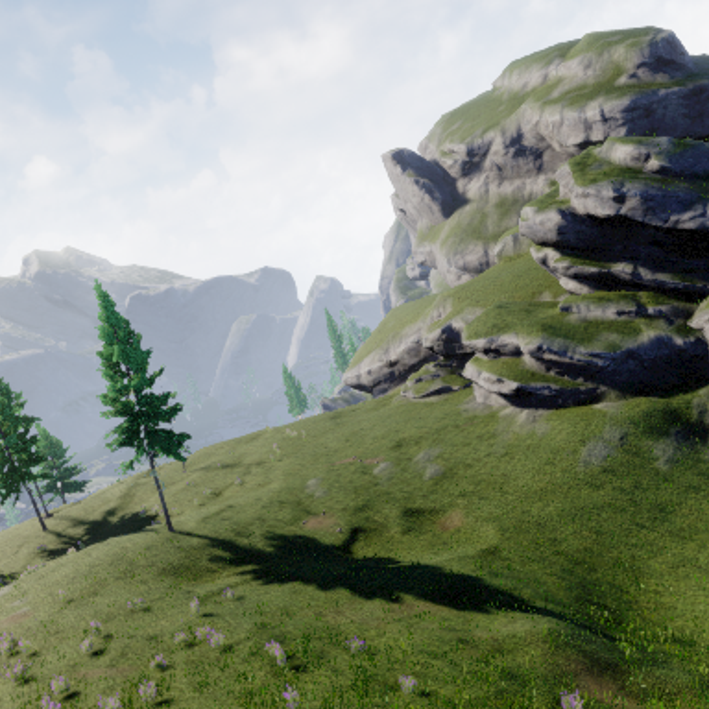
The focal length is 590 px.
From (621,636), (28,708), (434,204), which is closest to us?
(28,708)

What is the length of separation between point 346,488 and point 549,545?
12857mm

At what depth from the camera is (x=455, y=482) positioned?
3596 centimetres

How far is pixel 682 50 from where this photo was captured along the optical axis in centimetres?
6355

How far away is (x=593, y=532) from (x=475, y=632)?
1069cm

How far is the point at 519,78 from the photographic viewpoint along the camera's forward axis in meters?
76.0

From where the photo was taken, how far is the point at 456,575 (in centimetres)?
2638

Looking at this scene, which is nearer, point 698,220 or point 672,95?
point 698,220

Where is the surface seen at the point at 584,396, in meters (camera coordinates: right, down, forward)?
(14.26, 2.69, 38.79)

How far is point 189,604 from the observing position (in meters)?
25.3

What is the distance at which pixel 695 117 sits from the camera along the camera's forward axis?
58.6 meters

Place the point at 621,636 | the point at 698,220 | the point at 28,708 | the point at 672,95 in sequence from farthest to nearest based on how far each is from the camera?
1. the point at 672,95
2. the point at 698,220
3. the point at 621,636
4. the point at 28,708

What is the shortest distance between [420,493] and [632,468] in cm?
1134

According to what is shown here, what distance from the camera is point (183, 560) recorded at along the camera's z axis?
30670 mm

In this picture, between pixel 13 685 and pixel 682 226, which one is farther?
pixel 682 226

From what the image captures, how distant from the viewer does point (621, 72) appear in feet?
206

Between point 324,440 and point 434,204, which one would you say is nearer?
point 324,440

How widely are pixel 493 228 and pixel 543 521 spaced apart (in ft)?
149

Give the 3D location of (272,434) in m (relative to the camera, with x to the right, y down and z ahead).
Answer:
(-7.82, 7.53, 54.16)

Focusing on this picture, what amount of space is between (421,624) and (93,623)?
13.3 meters

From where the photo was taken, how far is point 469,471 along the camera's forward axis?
36.6m

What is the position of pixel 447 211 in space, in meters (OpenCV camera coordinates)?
(11.40, -17.99, 76.61)

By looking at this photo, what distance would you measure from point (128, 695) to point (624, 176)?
128 ft
